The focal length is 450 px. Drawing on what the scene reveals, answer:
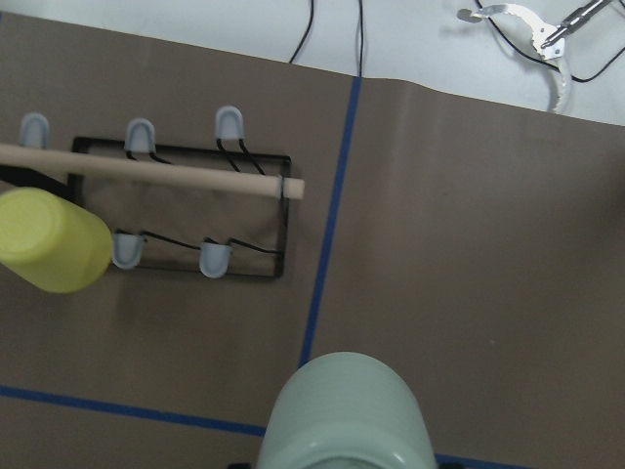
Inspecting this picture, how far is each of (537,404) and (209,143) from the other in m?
0.467

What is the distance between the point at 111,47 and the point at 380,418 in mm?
495

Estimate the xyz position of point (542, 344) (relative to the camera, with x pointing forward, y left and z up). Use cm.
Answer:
(51.4, -26.1, -12.3)

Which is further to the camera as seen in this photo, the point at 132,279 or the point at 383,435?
the point at 132,279

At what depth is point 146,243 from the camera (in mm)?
478

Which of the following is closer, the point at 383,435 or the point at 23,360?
the point at 383,435

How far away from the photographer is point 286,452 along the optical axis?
0.445ft

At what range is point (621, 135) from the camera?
53.7cm

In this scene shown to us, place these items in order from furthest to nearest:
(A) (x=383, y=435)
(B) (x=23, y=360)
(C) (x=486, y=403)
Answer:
(C) (x=486, y=403), (B) (x=23, y=360), (A) (x=383, y=435)

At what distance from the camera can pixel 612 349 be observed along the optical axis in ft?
1.714

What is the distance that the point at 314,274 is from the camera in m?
0.494

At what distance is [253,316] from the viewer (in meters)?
0.485

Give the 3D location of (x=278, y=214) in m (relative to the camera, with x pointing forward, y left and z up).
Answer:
(0.494, 0.037, 0.024)

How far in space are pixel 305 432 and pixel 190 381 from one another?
1.224ft

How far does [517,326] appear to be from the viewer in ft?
1.682

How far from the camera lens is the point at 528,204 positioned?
0.522 meters

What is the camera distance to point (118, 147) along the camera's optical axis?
1.568ft

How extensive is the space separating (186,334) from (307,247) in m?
0.158

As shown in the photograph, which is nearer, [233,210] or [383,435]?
[383,435]

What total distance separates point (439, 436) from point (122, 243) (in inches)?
15.22

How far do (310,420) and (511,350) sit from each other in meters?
0.439

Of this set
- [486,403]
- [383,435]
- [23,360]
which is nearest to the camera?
[383,435]

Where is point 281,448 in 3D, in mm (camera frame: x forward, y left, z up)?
(139, 9, -65)
